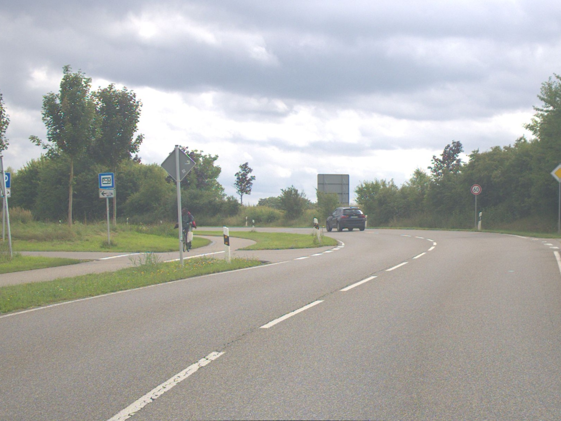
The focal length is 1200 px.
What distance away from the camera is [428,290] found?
1953 cm

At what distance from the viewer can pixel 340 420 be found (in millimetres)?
8110

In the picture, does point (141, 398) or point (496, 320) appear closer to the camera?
point (141, 398)

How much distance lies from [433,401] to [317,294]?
32.3 ft

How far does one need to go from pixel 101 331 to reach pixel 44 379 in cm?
373

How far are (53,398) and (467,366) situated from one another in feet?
12.5

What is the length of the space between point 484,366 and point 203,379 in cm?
261

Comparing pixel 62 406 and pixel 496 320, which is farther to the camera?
pixel 496 320

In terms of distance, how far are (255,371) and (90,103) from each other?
40115mm

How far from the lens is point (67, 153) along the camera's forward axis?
49.7 meters

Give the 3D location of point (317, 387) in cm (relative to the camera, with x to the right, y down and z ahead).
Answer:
(29, 140, 955)

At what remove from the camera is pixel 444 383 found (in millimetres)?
9640

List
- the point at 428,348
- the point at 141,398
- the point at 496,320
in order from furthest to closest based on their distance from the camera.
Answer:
the point at 496,320, the point at 428,348, the point at 141,398

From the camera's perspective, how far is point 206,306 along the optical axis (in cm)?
1661

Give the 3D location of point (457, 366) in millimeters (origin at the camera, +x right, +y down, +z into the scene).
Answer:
(1588, 1393, 10812)

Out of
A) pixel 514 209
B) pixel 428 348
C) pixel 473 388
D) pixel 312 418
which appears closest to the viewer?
pixel 312 418

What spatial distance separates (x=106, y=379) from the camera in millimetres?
9827

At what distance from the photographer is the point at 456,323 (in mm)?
14191

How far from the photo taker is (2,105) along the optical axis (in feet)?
171

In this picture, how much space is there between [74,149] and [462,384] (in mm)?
41297

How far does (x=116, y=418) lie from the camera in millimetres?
8104

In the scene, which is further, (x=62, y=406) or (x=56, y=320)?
(x=56, y=320)

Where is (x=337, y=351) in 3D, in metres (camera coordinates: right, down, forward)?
(0.55, 1.35, 11.60)
